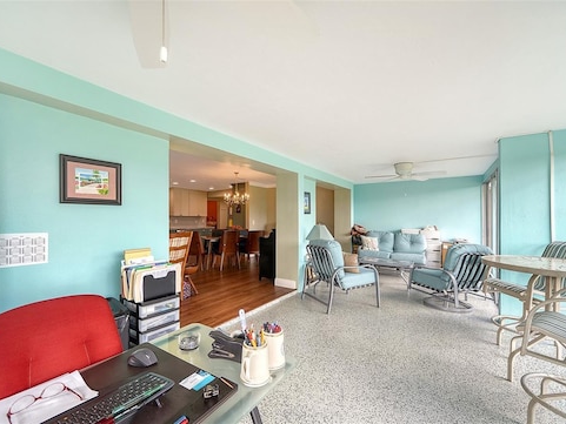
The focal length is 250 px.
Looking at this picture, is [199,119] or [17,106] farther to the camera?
[199,119]

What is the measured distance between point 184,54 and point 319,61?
2.73 ft

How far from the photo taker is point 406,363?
2192 millimetres

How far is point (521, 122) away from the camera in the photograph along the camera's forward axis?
2739mm

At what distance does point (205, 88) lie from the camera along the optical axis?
1.84 metres

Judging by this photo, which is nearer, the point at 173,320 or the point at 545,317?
the point at 545,317

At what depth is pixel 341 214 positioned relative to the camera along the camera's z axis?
7059mm

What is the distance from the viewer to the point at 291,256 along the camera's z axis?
4.38 m

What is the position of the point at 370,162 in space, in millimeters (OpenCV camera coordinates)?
(1523, -889, 4540)

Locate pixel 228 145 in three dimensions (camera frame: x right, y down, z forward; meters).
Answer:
(-0.65, -0.79, 2.86)

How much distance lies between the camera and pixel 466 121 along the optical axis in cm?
268

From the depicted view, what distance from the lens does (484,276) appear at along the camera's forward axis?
313cm

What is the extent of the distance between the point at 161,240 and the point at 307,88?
1.94 metres

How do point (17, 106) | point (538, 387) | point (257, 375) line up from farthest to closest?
1. point (538, 387)
2. point (17, 106)
3. point (257, 375)

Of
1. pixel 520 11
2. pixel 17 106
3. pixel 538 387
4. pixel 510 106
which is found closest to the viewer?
pixel 520 11

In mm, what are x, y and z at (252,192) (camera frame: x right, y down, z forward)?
(-1013, -633, 7703)

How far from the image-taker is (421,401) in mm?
1746

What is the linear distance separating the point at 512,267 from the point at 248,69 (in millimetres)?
2459

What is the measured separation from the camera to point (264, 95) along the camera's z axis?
6.52 feet

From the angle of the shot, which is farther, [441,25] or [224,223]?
[224,223]

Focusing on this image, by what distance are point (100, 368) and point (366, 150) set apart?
12.3ft

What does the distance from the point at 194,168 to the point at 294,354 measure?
4.13m

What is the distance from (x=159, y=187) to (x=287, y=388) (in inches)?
81.3
